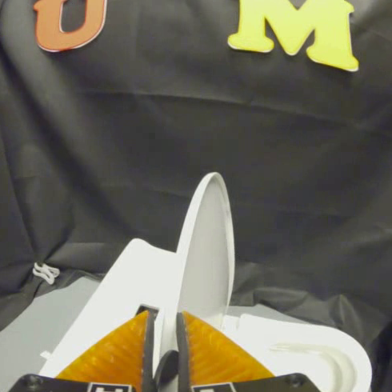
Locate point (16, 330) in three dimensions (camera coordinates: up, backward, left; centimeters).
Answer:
(-64.6, -73.9, 74.2)

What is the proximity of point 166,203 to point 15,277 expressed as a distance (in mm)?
811

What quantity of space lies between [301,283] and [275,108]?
875 millimetres

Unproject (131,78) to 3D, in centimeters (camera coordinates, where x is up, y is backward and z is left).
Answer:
(45.0, -75.2, 20.0)

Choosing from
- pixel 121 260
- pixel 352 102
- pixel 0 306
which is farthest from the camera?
pixel 0 306

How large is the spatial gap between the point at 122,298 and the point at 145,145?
658 millimetres

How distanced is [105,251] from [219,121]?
89.7 cm

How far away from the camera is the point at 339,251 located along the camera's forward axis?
0.945m

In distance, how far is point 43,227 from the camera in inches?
42.91

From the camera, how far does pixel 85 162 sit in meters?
0.961

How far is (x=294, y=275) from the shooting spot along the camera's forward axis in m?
1.067

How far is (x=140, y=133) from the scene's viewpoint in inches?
33.99

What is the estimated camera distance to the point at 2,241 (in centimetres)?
84.7

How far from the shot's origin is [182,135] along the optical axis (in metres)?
0.841

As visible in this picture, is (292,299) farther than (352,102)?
Yes

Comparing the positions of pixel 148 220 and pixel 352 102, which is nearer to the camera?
pixel 352 102

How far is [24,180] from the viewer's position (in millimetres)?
951

